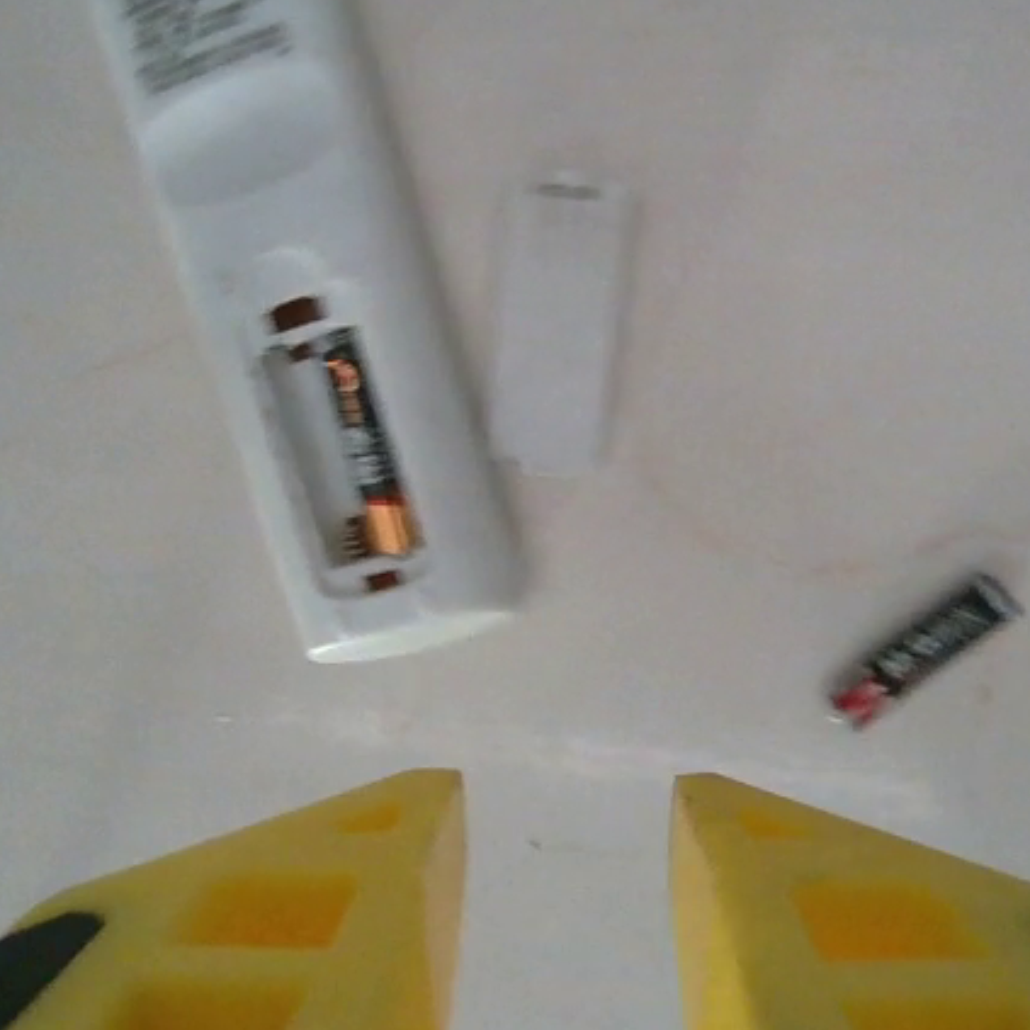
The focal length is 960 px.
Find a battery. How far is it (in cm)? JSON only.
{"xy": [980, 608], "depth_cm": 19.1}
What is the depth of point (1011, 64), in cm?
17.8
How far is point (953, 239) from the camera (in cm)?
18.5
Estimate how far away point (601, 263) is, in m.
0.19
